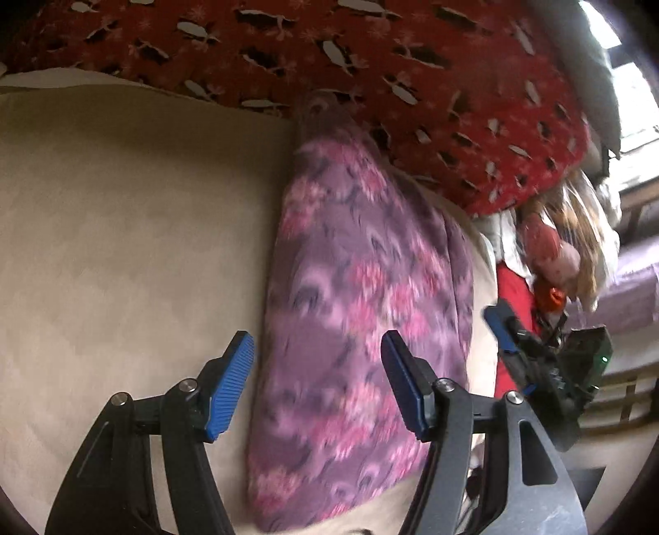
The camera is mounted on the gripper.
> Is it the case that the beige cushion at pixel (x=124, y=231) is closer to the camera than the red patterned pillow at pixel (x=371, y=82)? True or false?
true
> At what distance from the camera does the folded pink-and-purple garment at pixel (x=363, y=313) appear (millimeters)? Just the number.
151
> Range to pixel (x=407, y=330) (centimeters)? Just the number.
18
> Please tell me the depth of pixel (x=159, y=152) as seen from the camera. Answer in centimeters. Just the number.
14
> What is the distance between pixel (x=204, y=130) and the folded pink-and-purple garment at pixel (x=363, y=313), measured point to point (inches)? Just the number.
7
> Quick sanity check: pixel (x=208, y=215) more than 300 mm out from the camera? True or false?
false
